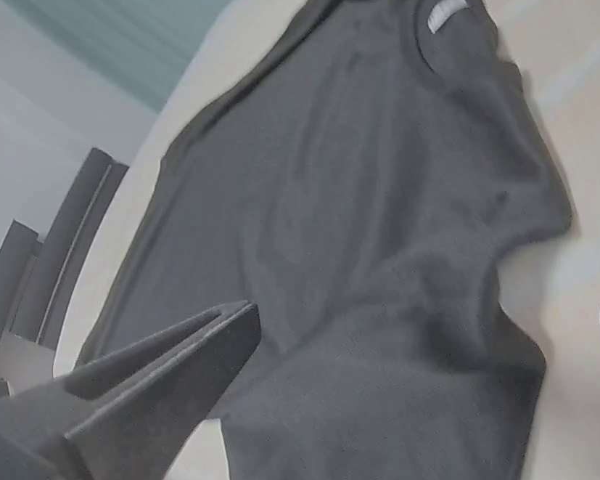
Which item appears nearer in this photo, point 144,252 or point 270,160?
point 270,160

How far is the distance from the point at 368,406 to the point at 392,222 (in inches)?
3.24

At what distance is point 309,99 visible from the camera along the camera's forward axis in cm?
30.9

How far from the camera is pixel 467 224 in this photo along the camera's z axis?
0.143 meters

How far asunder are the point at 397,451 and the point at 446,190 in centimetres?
10.8

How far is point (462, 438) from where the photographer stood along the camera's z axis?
116mm

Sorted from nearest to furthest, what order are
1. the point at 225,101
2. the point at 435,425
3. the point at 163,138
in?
the point at 435,425, the point at 225,101, the point at 163,138

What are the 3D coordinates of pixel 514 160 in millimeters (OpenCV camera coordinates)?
(85, -29, 132)

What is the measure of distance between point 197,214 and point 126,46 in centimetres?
234.6

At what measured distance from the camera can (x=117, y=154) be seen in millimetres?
2590

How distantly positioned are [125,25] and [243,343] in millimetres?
2532

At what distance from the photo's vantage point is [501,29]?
0.540 ft

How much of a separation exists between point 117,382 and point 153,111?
3.048m

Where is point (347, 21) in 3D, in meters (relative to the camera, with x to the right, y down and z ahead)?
(0.036, -0.200, 0.310)

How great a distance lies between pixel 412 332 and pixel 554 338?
55 millimetres

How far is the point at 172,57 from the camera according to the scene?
2.199 metres

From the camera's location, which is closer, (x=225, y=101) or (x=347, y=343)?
(x=347, y=343)

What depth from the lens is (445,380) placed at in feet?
0.420

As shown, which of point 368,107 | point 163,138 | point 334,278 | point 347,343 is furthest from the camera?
point 163,138

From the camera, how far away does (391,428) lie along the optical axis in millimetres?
139

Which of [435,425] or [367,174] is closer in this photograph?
[435,425]

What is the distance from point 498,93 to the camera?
144mm

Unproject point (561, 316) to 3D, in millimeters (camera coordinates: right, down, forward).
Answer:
(81, 30, 105)
